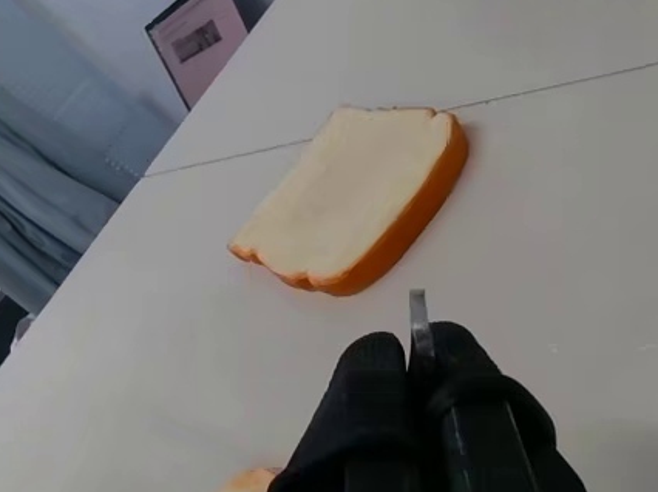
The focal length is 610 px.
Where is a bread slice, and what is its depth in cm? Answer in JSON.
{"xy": [377, 171], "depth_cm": 28.5}
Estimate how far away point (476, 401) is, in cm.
7.0
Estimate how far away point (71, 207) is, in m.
1.340
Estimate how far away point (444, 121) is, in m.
0.270
